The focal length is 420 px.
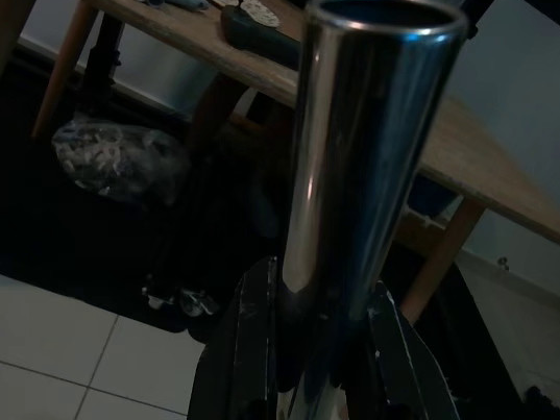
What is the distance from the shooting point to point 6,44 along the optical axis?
1.813 ft

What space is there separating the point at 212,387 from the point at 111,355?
0.851 metres

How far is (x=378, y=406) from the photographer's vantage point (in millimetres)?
64

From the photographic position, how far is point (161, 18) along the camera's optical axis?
494 mm

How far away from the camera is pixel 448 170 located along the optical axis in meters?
0.617

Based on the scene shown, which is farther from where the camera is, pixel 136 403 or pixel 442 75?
pixel 136 403

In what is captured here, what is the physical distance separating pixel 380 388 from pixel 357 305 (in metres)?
0.013

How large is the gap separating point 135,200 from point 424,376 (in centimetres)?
114.2

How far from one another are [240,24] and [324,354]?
53.9 cm

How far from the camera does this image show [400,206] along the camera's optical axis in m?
0.064

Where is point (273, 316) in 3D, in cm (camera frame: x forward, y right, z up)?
(7.7, -0.1, -2.0)

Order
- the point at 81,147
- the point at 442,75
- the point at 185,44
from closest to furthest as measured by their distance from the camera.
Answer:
the point at 442,75
the point at 185,44
the point at 81,147

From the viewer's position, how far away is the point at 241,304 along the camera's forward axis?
79mm

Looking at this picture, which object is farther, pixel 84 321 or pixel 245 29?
pixel 84 321

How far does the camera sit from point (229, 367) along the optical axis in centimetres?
6.7

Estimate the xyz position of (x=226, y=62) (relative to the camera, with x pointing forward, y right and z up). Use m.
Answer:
(0.517, -0.066, 0.182)

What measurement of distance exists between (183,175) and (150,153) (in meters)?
0.113

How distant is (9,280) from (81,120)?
1.591ft

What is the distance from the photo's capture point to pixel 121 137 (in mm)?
1110

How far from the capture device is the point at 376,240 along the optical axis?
6.4 cm

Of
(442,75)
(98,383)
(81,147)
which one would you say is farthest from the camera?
(81,147)

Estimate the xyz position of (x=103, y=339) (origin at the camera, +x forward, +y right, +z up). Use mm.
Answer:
(823, -354, -260)

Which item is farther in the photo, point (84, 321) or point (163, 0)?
point (84, 321)
